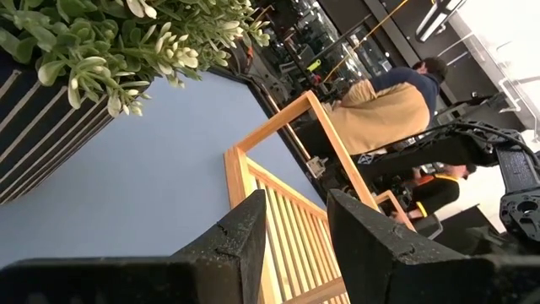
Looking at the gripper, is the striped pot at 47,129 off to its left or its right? Pretty sure it's left.
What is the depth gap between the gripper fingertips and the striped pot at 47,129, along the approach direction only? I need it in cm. 2.2 centimeters from the fingertips.
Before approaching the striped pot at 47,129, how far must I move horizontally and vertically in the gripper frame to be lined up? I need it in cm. The gripper should go 11.2 centimeters to the left and 2.4 centimeters up.
